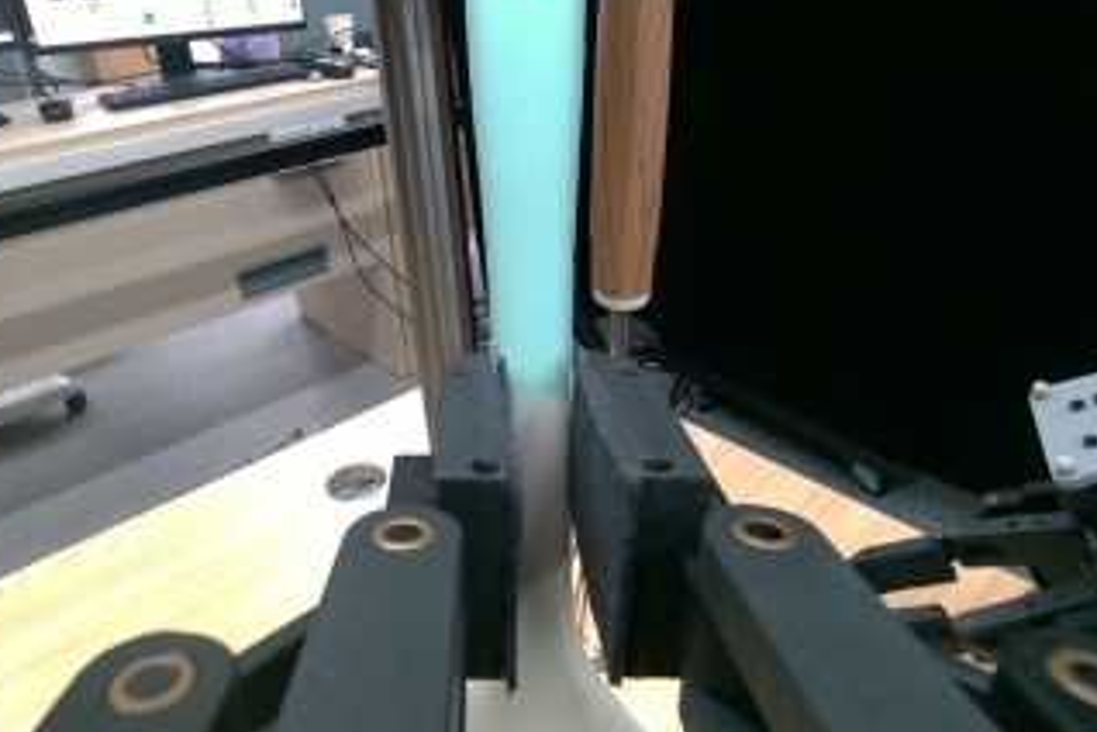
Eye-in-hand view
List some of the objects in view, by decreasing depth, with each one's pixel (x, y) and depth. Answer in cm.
black keyboard: [219, 81]; 155.8 cm
black computer mouse: [56, 108]; 136.3 cm

